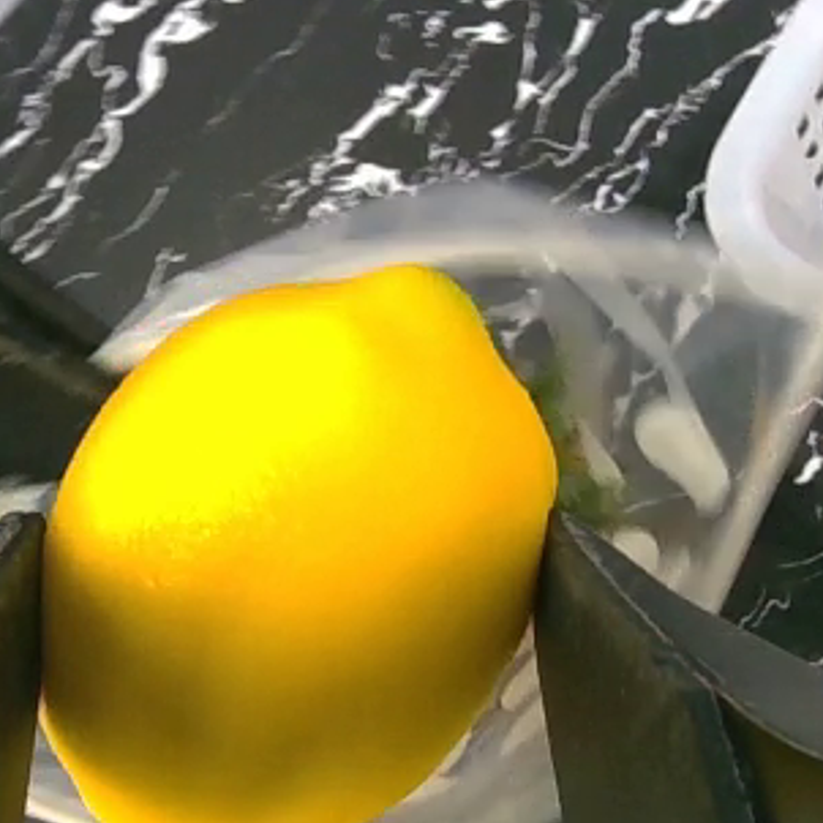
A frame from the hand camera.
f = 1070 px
The lemon is approximately 3 inches in width.
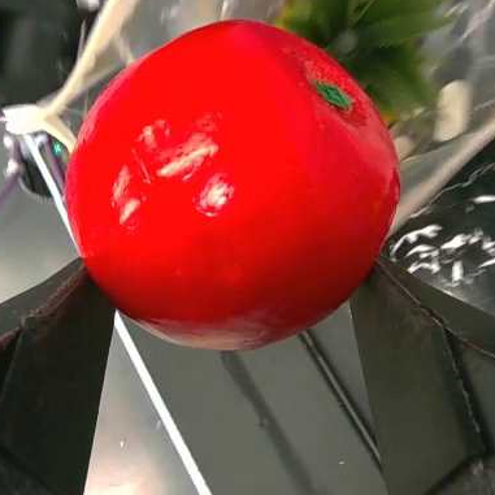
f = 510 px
The red fruit is approximately 3 inches in width.
